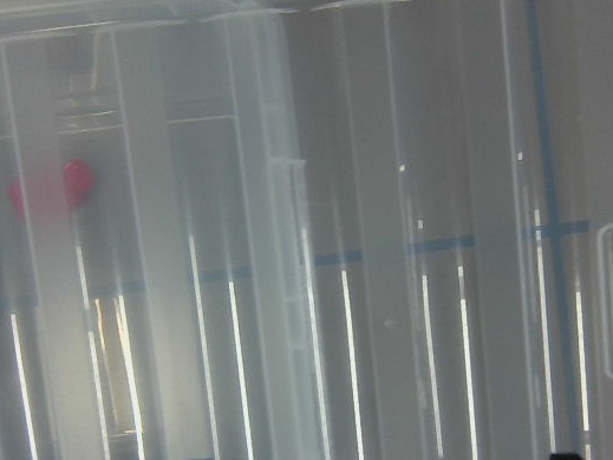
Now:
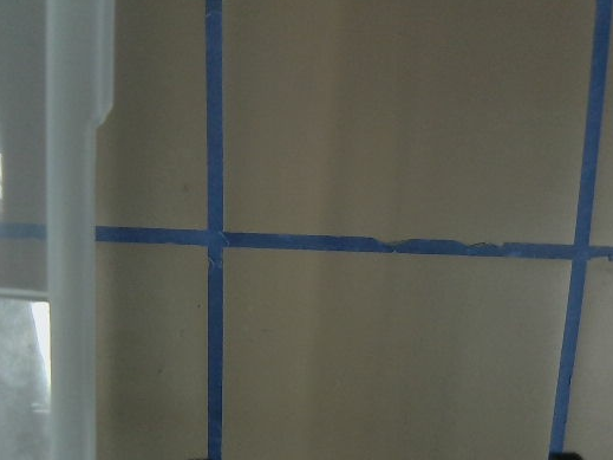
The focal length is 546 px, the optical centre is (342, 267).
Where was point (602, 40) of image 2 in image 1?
out of view
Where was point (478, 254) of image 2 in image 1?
out of view
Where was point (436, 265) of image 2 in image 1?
out of view
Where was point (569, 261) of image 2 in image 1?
out of view
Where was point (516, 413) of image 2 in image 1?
out of view
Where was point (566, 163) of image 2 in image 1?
out of view
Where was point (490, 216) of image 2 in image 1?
out of view
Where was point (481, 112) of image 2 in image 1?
out of view
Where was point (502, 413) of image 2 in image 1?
out of view
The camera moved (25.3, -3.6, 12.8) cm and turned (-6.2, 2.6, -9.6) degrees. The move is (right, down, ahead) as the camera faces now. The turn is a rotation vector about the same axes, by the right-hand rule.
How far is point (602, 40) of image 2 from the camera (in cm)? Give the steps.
In image 1: out of view, so can't triangulate
Estimated depth ≈ 33.3 cm
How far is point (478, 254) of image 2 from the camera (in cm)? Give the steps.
In image 1: out of view, so can't triangulate
Estimated depth ≈ 35.7 cm
